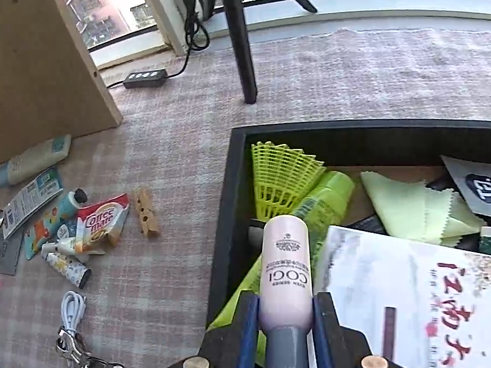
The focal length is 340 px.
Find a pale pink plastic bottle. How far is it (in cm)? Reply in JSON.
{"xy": [284, 276], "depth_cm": 11.6}
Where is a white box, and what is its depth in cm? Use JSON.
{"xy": [421, 298], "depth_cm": 17.0}
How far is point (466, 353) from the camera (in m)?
0.152
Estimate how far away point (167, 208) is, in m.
0.304
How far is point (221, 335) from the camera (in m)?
0.092
